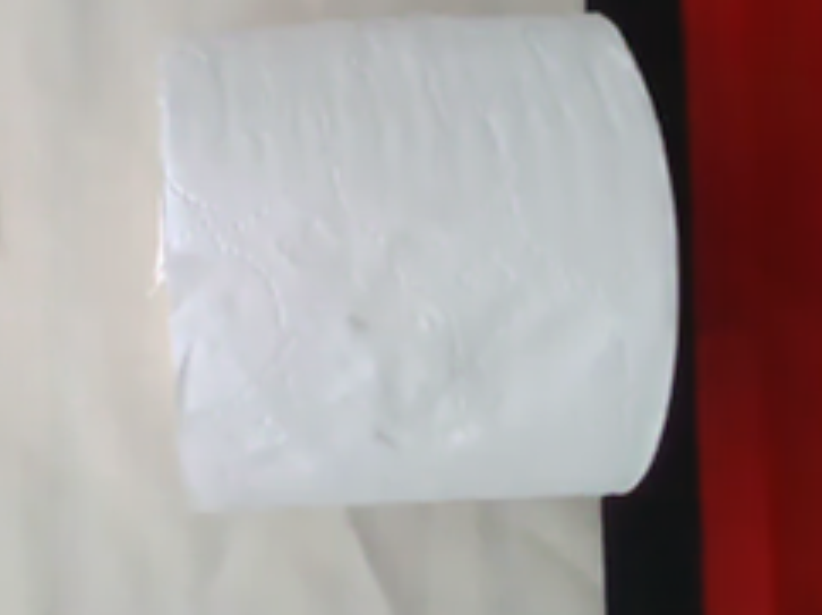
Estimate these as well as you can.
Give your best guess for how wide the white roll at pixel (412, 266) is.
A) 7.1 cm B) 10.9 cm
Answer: B
